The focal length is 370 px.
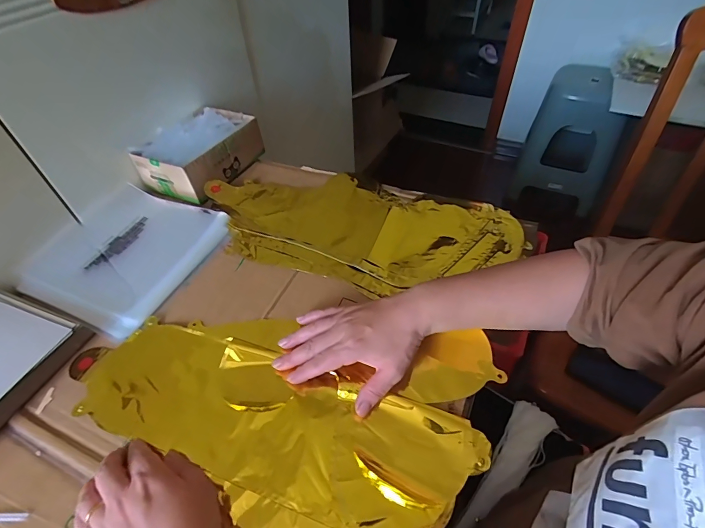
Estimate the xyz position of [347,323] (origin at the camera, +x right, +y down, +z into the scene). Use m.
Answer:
(-0.006, 0.061, 0.383)

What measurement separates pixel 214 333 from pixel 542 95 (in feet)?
8.304

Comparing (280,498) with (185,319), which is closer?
(280,498)

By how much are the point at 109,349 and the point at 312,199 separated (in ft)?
1.162

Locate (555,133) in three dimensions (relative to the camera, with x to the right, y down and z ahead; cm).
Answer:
(102.3, -65.9, 186.0)

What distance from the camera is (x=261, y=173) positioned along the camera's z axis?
2.159 feet

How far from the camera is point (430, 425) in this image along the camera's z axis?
36.6 cm

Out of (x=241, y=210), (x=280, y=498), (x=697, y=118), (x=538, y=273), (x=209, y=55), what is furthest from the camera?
(x=697, y=118)

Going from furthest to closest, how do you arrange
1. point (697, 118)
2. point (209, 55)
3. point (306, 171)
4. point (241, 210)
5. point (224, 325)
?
1. point (697, 118)
2. point (209, 55)
3. point (306, 171)
4. point (241, 210)
5. point (224, 325)

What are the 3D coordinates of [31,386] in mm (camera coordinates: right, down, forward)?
(-351, 134, 404)

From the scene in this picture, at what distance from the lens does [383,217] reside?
570 mm

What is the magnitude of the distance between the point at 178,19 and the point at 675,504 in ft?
2.969

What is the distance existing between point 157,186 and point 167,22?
31.6 centimetres

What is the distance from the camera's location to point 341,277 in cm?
48.9

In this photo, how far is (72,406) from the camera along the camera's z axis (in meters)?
0.387

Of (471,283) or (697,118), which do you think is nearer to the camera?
(471,283)

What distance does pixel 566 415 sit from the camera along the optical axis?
2.322ft

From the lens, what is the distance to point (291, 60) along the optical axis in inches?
44.32

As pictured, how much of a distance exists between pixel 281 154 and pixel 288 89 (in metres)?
0.227

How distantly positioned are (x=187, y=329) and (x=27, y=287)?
24.9 centimetres

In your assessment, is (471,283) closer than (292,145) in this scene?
Yes

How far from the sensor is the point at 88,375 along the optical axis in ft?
1.343

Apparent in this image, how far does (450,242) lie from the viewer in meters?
0.529
